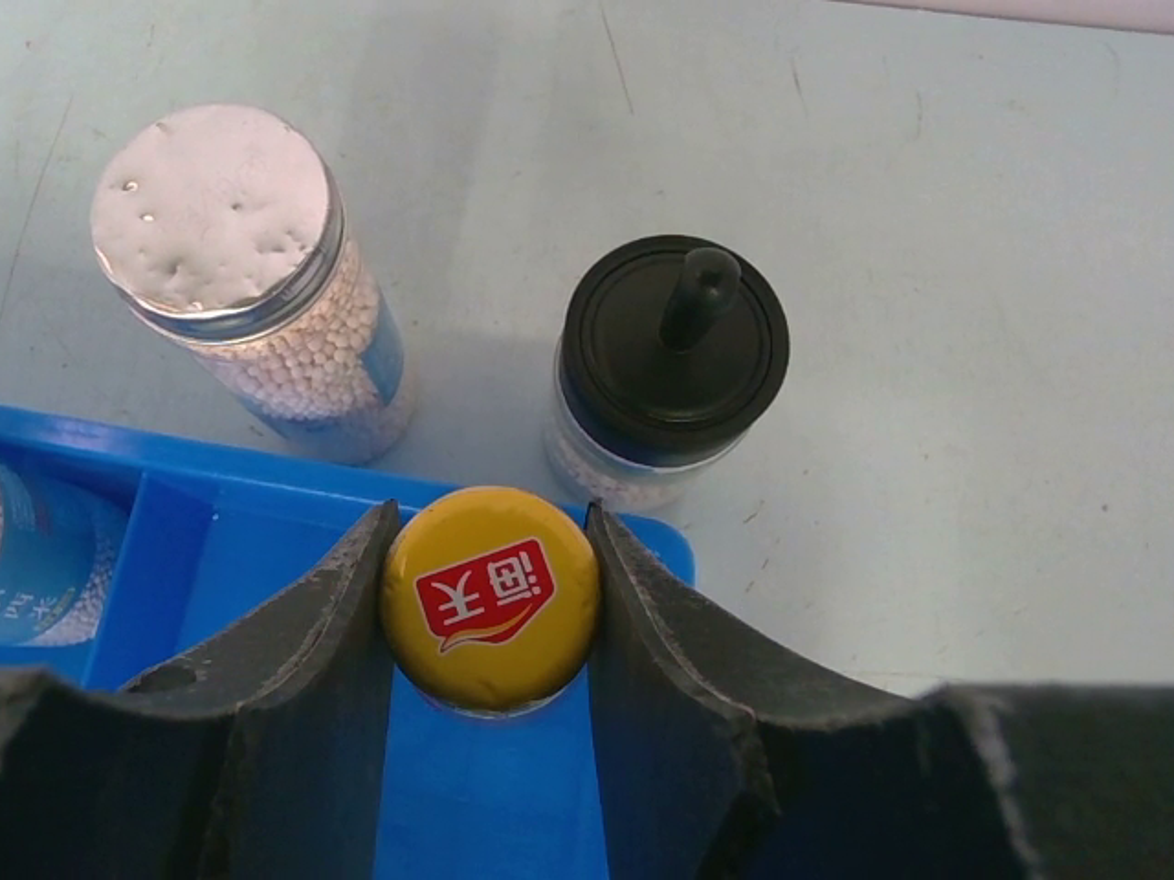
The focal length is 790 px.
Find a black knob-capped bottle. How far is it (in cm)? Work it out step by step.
Location: (670, 358)
Endpoints: (558, 349), (772, 402)
Size in pixels = √((772 - 558)² + (402 - 349)²) = 220 px
Actual size ≈ 5.9 cm
Distance = focal length · actual size / size in pixels = 790 · 5.9 / 220 = 21.2 cm
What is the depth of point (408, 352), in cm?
33.0
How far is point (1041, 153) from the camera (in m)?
0.347
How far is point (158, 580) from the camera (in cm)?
27.4
